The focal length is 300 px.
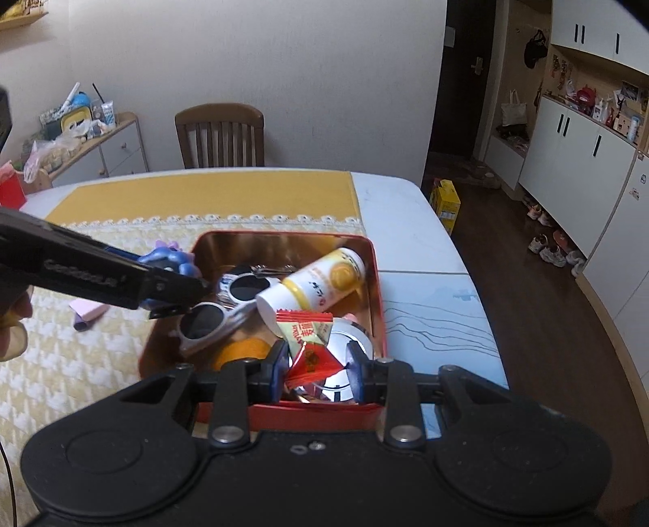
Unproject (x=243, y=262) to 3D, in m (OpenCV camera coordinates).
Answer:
(-0.084, -0.016, 0.331)

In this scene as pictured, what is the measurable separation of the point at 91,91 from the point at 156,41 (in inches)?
14.66

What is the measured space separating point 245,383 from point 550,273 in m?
2.014

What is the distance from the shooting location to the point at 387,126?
3.615ft

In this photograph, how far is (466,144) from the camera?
254.3cm

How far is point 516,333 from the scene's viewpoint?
3.805ft

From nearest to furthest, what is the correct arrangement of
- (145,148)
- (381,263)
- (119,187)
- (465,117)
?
(381,263) < (119,187) < (145,148) < (465,117)

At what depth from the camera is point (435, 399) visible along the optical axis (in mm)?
85

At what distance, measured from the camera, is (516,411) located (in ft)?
0.186

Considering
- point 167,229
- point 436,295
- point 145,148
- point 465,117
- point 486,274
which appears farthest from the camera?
point 465,117

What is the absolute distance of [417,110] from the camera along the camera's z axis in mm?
1044

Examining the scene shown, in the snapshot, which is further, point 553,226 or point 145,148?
point 553,226

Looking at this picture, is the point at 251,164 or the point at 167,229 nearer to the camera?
the point at 167,229

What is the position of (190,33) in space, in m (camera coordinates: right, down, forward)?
(-0.488, -0.932, 0.790)

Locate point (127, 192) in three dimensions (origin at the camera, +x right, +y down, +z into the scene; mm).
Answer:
(-387, -170, 506)

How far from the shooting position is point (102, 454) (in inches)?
1.59

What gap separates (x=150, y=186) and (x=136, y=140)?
805 millimetres

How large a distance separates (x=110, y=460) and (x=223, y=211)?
0.437 meters

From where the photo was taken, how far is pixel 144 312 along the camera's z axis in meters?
0.296

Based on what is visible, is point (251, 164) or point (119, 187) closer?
point (119, 187)

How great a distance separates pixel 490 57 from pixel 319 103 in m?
2.261

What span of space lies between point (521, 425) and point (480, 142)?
3.148 m

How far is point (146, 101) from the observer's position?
0.964 metres
